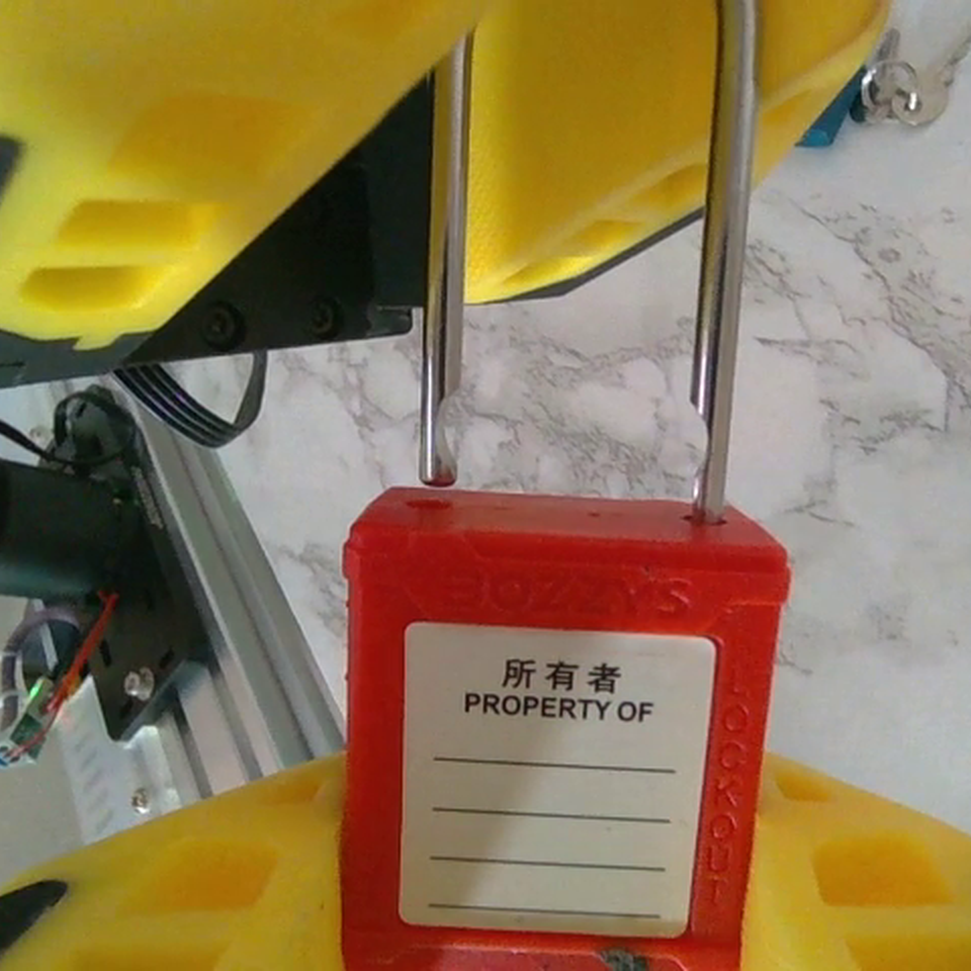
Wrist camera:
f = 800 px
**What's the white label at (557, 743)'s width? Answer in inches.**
1.0 in

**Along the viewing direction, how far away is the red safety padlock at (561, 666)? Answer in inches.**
2.6 in

